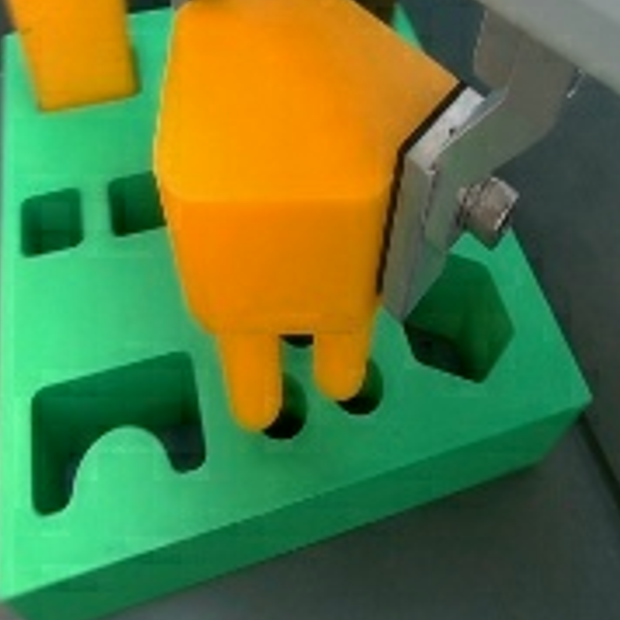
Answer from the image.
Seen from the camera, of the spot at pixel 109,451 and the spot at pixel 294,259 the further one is the spot at pixel 109,451.
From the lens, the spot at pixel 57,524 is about 7 inches away.
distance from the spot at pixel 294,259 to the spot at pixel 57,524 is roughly 5 inches
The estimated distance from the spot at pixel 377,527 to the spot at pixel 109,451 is 5 inches.
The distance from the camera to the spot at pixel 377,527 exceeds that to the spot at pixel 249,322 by 4 inches.
